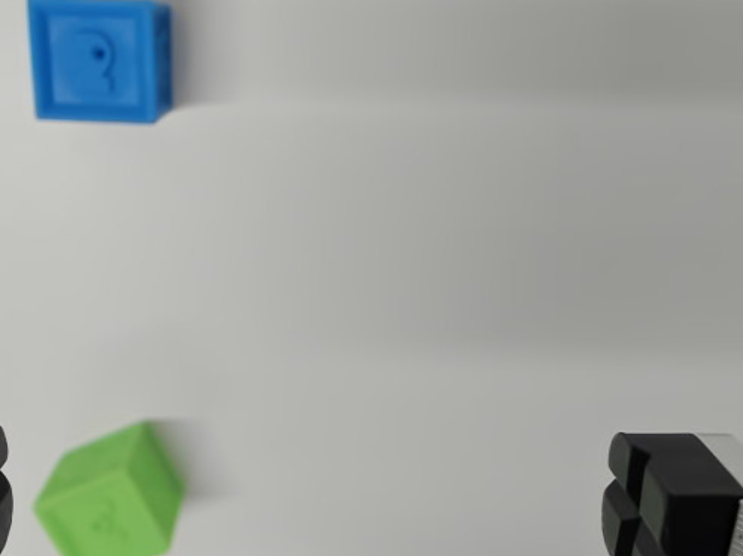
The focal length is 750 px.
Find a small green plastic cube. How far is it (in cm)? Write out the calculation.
Position in the image: (112, 501)
Endpoints: (49, 536), (177, 472)
Size in pixels = sqrt((177 - 49)^2 + (536 - 472)^2) = 143 px
Actual size: about 7.8 cm
Depth = focal length * actual size / size in pixels = 750 * 7.8 / 143 = 40.9 cm
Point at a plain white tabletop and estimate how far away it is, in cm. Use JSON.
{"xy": [461, 263], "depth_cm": 42.2}
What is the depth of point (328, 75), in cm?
39.3
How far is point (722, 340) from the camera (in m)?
0.438
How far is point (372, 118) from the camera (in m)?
0.399
